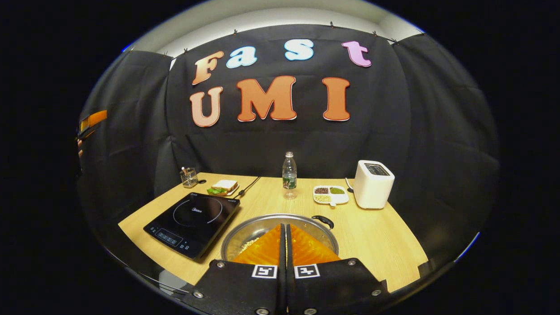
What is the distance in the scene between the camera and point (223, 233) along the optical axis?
0.38m

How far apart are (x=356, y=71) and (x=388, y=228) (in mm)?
940

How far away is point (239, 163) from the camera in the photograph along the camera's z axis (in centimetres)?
93.6

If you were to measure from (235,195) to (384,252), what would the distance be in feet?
2.12

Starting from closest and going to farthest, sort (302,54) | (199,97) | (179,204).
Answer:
(179,204)
(302,54)
(199,97)

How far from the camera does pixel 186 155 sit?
1.00 m

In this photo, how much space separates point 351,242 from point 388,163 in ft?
2.32

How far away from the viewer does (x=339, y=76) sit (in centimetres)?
67.8

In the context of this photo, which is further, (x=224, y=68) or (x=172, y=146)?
(x=172, y=146)

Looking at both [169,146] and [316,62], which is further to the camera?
[169,146]

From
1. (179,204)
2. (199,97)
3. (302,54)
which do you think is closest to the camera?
(179,204)

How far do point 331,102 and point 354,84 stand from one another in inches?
8.41

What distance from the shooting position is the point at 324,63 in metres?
0.67

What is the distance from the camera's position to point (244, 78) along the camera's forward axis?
77.8 centimetres

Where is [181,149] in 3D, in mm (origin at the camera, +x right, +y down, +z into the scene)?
(-806, -81, 988)

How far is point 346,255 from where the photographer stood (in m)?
0.26

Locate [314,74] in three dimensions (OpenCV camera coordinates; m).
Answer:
(0.199, -0.559, 0.705)

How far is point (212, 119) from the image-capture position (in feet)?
2.90

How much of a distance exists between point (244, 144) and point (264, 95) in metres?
0.37

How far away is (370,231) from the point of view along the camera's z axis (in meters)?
0.34

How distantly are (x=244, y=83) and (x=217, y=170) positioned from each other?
0.71 m

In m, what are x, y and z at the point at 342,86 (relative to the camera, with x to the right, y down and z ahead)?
(0.360, -0.475, 0.693)
